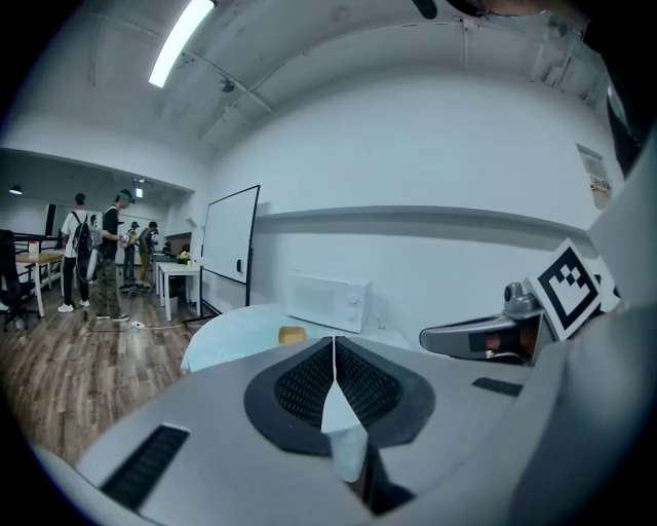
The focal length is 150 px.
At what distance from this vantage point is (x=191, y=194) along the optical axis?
2.256m

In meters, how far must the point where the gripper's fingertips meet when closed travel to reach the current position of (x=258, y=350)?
0.564

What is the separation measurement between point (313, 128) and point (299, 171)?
18.86 inches

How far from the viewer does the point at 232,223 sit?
4.628ft

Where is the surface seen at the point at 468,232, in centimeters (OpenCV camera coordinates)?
(88.1, -18.6, 78.6)

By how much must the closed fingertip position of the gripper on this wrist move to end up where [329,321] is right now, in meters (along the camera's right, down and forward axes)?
(-0.015, 0.259, 0.676)

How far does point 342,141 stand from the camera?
1.058 metres

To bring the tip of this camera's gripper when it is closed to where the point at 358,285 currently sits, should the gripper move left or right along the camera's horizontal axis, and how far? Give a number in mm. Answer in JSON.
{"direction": "right", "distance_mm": 129}

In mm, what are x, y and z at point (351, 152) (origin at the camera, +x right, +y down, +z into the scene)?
(160, -823, 1019)

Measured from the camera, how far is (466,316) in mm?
765

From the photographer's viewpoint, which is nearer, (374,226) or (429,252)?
(429,252)

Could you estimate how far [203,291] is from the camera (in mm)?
2320

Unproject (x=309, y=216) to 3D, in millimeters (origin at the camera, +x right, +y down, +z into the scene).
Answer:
(-184, -404, 1332)

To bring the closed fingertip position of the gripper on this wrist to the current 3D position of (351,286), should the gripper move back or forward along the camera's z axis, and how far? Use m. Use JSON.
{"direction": "forward", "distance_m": 0.635}

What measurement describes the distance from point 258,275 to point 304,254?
0.680 metres

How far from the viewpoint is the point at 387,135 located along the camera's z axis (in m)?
0.896

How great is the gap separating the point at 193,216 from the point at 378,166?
9.985 ft

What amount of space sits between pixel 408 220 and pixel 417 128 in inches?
26.70

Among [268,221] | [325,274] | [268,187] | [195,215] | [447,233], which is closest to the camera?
[447,233]

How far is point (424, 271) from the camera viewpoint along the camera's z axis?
91.4 cm

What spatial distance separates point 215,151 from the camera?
7.407 ft

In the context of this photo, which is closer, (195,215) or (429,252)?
(429,252)

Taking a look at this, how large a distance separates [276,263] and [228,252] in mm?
520

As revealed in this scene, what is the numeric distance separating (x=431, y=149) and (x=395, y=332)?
1.160m

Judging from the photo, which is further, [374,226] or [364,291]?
[374,226]

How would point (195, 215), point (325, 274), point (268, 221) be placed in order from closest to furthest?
point (325, 274) < point (268, 221) < point (195, 215)

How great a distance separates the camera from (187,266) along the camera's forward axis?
2074mm
